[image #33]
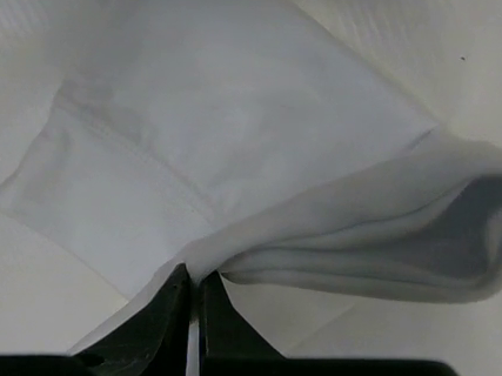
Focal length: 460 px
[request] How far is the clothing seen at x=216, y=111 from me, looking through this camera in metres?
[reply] 0.246
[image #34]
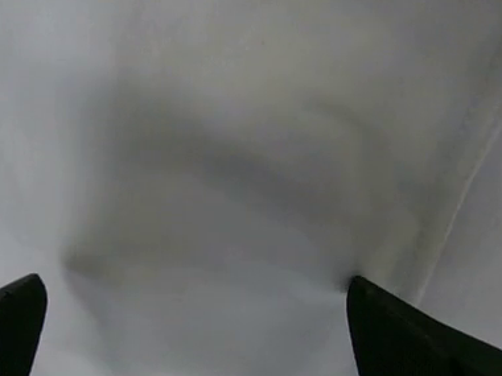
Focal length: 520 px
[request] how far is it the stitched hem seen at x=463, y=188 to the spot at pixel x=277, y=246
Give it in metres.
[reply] 0.053
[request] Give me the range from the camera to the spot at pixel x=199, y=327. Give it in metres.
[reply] 0.167
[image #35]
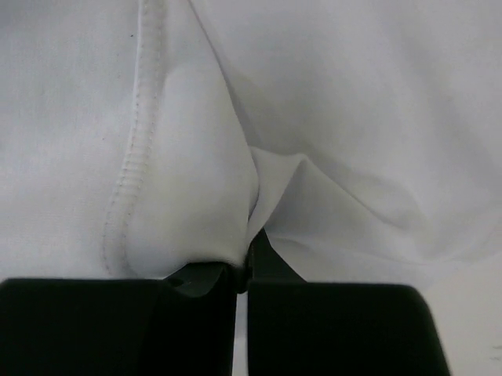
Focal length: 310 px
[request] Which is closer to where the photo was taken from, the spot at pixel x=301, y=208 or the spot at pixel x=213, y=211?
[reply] spot at pixel x=213, y=211
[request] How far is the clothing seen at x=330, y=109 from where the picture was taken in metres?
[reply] 0.144
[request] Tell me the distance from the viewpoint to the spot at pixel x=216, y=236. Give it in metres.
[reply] 0.119
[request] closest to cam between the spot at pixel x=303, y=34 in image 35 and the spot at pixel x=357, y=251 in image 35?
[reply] spot at pixel x=303, y=34 in image 35
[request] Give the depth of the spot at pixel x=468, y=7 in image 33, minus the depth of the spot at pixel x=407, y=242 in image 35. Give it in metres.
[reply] 0.047
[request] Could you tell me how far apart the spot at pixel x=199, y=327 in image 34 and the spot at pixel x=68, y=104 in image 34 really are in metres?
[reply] 0.081
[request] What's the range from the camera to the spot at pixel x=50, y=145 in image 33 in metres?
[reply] 0.258
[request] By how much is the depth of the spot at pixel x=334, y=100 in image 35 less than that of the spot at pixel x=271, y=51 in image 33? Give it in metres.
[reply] 0.095
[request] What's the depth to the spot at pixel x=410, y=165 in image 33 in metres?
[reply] 0.230
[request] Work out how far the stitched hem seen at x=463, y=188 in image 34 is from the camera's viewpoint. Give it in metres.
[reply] 0.142
